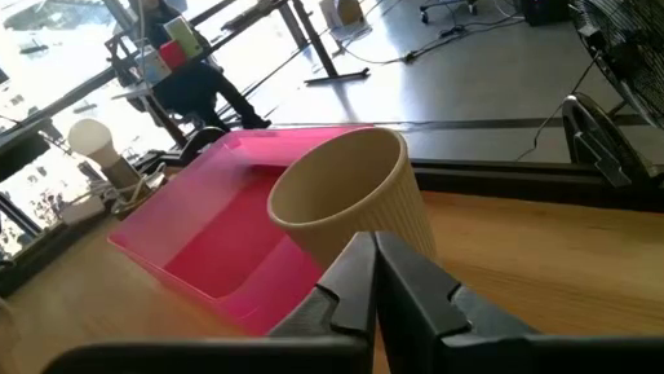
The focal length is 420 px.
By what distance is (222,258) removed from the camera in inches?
16.82

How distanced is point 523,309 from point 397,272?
0.190m

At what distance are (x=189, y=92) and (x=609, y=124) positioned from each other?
2.753m

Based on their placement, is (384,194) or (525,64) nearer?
(384,194)

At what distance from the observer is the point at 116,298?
18.23 inches

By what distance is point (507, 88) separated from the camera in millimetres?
2123

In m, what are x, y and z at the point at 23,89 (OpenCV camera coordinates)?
(-2.212, -0.697, 3.001)

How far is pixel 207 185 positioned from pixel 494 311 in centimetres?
46.9

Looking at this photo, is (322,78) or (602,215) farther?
(322,78)

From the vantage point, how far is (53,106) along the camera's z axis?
3.095 m

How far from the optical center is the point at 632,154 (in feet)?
0.787

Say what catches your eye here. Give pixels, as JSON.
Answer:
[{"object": "beige cup", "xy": [352, 194]}]

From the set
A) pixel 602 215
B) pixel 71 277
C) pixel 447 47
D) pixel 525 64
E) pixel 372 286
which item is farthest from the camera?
pixel 447 47

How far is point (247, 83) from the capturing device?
12.768ft

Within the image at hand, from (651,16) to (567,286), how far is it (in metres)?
1.206

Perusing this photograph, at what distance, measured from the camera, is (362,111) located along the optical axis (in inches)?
107.67

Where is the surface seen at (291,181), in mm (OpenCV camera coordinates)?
(-24, -3, 254)

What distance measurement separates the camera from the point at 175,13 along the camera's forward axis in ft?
9.138
